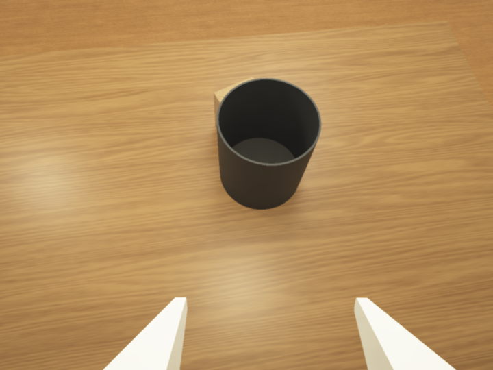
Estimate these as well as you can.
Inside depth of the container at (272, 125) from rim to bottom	0.124 m
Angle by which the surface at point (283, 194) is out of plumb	1°
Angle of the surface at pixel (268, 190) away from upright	1°
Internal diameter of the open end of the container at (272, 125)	0.112 m
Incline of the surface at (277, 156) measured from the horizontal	0°
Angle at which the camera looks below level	64°
